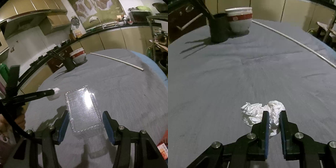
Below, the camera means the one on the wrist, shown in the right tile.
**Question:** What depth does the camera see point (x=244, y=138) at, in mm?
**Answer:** 79 mm

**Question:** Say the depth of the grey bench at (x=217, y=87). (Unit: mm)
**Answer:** 275 mm

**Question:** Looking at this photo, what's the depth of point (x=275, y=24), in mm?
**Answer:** 562 mm

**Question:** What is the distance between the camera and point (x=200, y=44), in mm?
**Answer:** 409 mm

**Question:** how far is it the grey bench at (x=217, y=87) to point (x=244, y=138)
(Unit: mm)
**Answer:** 213 mm

